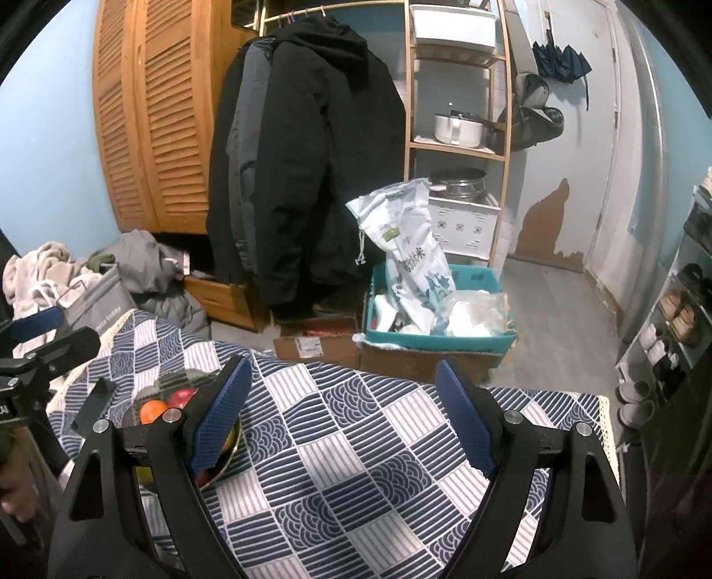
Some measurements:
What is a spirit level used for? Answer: A spirit level is used to check whether a surface is perfectly horizontal or vertical.
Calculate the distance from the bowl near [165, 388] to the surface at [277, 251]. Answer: 40.2 centimetres
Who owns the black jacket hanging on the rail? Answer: I can't tell who owns the jacket from a photo.
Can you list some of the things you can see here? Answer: I can see a table with a patterned cloth, fruit, dark jackets on a rail, a wooden wardrobe, a shelf with pots, a teal bin and a rack of shoes.
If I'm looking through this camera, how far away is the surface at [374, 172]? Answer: 63.9 centimetres
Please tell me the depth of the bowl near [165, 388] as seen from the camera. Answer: 43.1 centimetres
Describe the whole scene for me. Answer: This is an indoor space with light blue walls, seen from behind a black gripper with blue pads. A table covered in a blue and white patterned cloth is in front, with some fruit on its left side. Behind it are a slatted wooden wardrobe, hanging jackets, a tall narrow shelf and a pale door, with shoes on a rack to the right.
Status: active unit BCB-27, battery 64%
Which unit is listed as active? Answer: The active unit is BCB-27.
